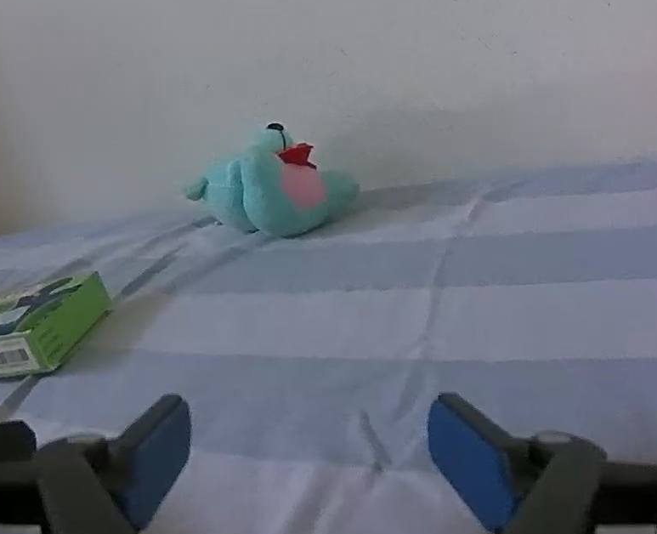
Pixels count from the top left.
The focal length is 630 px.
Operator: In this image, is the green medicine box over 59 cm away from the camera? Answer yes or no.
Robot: no
